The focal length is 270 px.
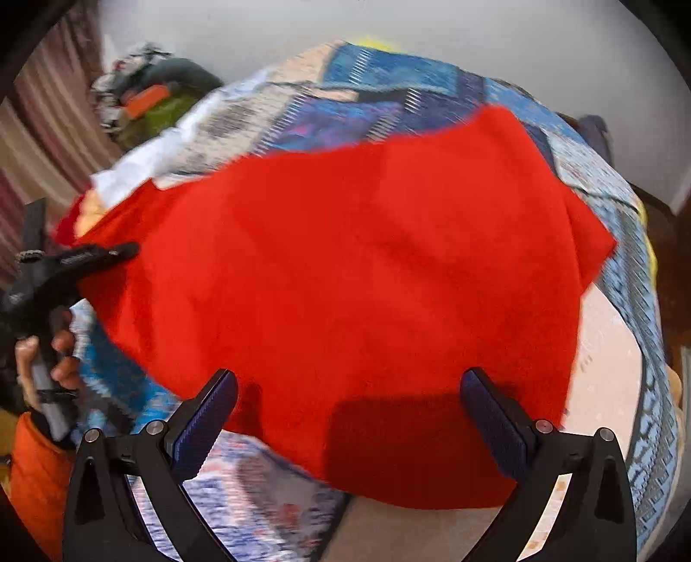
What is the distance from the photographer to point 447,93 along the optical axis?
33.0cm

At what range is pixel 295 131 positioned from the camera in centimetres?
36.0

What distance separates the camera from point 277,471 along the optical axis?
0.408ft

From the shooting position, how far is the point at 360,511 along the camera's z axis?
0.10 meters

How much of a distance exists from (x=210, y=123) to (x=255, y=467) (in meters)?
0.56

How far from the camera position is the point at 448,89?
33.1 cm

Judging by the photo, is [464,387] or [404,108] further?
[404,108]

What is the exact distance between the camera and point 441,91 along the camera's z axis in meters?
0.33

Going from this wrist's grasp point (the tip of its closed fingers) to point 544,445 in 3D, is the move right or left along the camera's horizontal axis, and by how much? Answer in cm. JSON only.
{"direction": "right", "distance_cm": 5.6}

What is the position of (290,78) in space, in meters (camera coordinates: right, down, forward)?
(-0.116, -0.432, 0.402)

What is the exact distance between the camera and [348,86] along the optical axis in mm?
381

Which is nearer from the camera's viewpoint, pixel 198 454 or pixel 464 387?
pixel 198 454

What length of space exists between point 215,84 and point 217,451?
68.22 inches

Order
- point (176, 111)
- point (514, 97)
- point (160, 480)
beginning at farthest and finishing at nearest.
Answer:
point (176, 111) → point (514, 97) → point (160, 480)

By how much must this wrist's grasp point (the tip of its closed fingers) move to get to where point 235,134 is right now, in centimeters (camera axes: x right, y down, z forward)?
(-19.8, -31.0, 24.6)

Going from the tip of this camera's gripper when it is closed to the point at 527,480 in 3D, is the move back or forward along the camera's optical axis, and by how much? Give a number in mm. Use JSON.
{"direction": "back", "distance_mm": 86}

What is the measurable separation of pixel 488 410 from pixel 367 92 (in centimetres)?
49.2

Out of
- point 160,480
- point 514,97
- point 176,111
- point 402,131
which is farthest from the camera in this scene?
point 176,111

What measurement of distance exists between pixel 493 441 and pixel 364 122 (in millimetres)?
430

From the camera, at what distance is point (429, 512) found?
99 millimetres

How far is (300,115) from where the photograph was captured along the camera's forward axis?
1.222ft

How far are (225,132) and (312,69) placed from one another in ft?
0.72

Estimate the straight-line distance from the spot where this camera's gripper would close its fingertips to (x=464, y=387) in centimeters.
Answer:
5.7

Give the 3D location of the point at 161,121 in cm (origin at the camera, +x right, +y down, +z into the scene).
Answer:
(-98.5, -89.6, 92.3)

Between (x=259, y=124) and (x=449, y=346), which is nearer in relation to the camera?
(x=449, y=346)

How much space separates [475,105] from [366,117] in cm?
18.3

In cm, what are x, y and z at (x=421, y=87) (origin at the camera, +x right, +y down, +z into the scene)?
(12.6, -34.9, 34.3)
